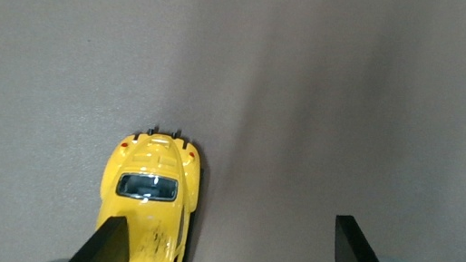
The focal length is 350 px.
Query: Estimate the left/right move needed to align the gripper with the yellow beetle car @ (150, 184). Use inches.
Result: 1.4 inches to the left or so.
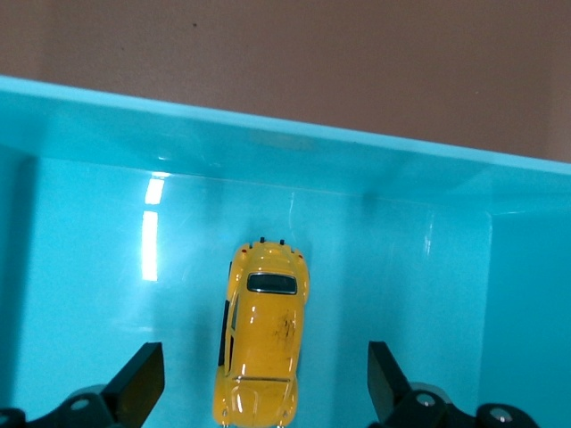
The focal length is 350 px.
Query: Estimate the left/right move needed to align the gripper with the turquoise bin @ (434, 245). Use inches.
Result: 4.2 inches to the right or so.
